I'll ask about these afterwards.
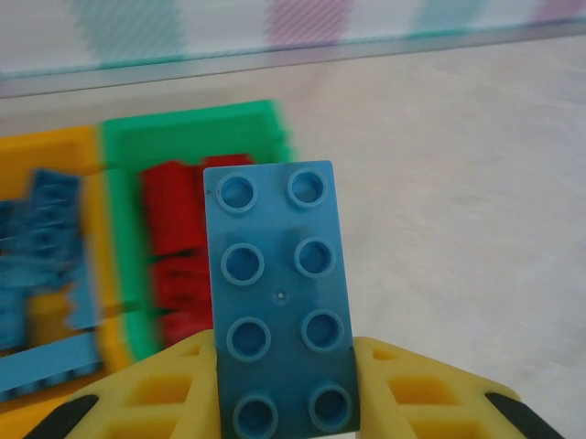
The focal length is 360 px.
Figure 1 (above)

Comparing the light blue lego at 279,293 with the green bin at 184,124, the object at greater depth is the green bin.
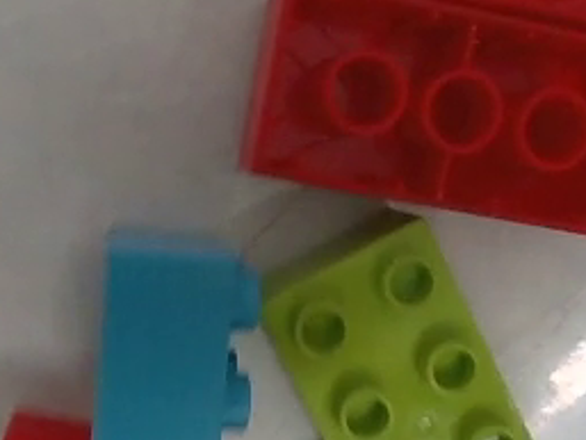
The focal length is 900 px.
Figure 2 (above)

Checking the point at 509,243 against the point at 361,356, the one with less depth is the point at 361,356.
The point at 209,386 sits 131mm from the camera.
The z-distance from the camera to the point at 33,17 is 152mm.
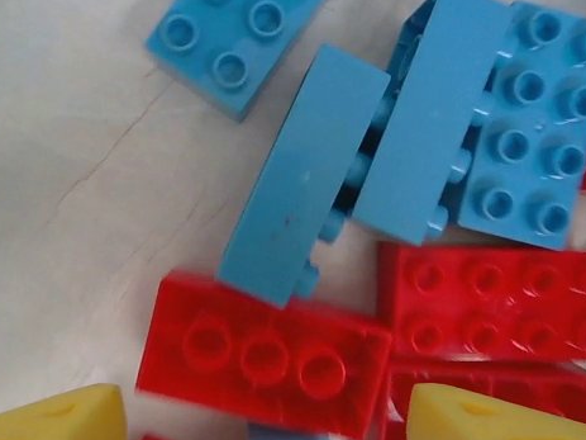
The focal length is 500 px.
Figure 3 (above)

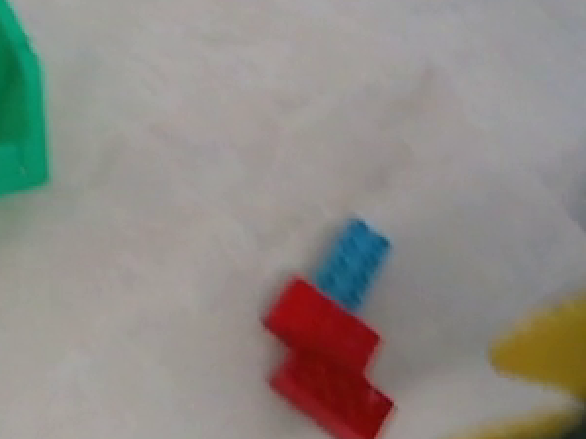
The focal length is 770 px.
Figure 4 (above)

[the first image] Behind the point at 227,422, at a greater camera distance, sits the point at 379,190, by 257mm.
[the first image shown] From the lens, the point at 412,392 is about 71mm away.
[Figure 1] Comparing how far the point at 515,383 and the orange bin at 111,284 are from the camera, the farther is the point at 515,383.
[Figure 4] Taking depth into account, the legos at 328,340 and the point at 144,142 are 170mm apart.
